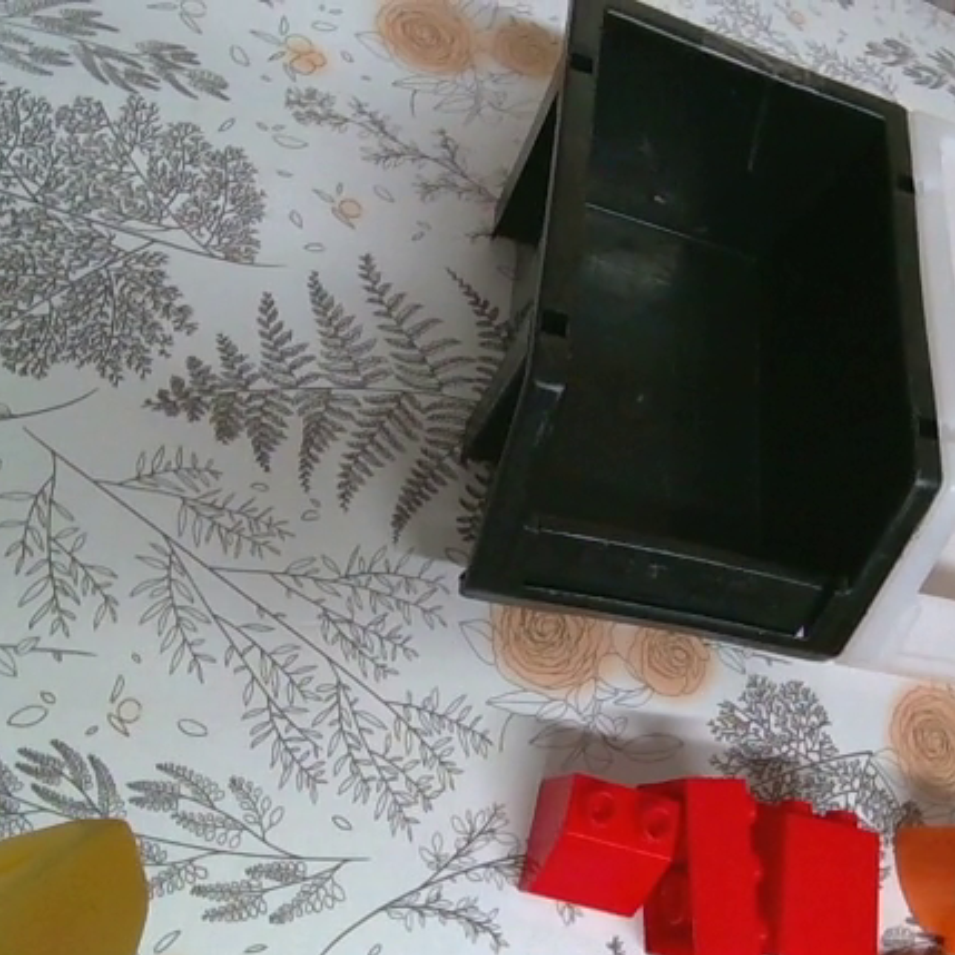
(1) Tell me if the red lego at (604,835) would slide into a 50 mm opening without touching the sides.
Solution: yes
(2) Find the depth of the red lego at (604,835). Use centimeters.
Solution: Close to 22.7 cm.
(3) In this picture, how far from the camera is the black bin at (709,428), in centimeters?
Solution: The camera is 31.3 cm from the black bin at (709,428).
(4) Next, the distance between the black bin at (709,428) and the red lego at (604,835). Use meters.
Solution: They're about 0.152 m apart.
